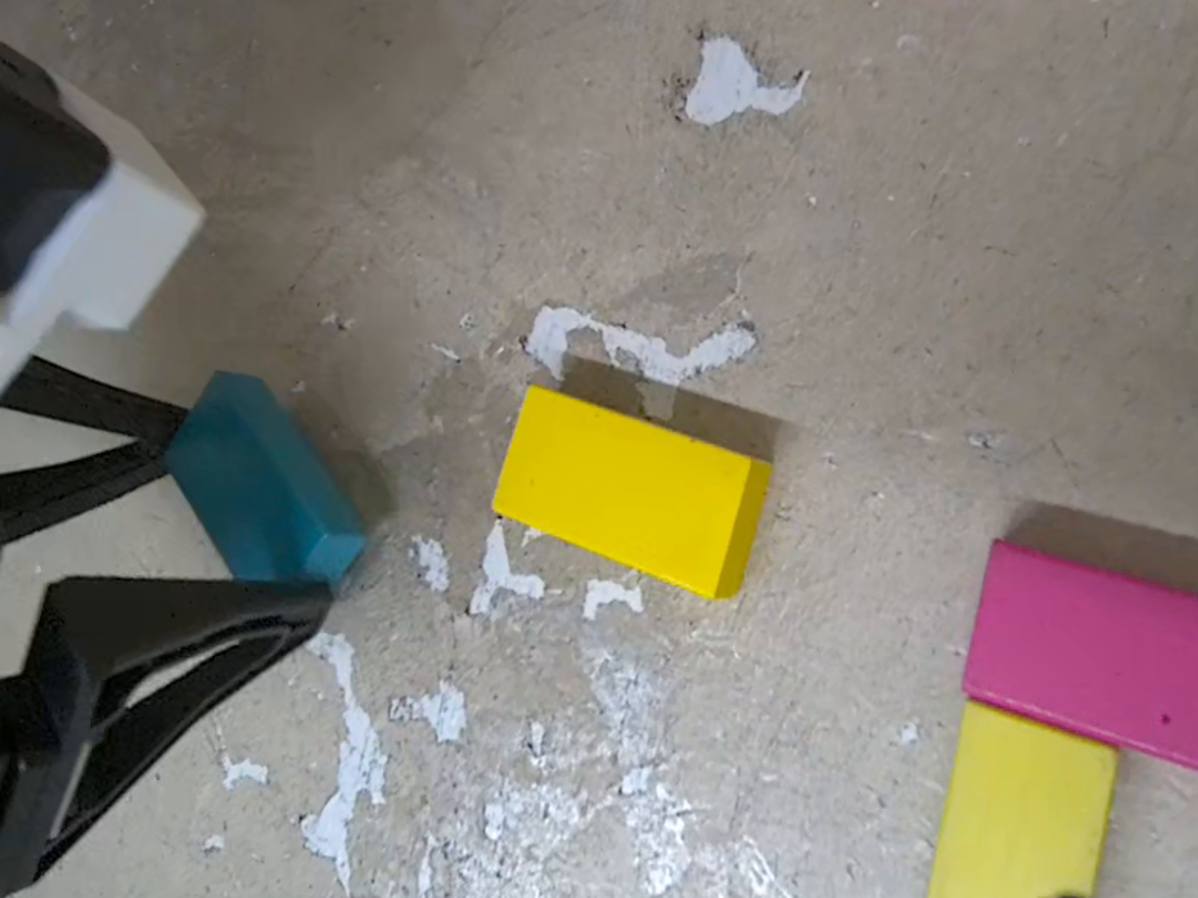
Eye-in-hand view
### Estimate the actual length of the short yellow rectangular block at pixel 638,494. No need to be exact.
0.06 m

